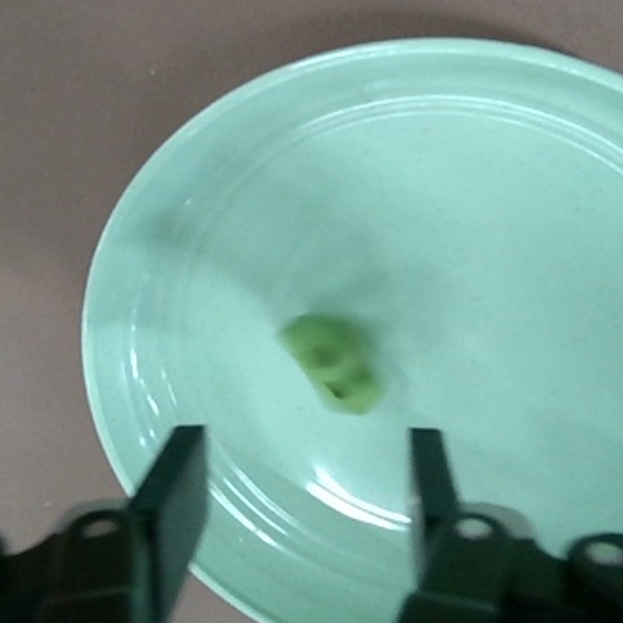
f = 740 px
| left or right the green plate near (582, 288) | Right. |
| gripper-frame up/down to the green plate near (582, 288) | Up: 4.0 centimetres. |
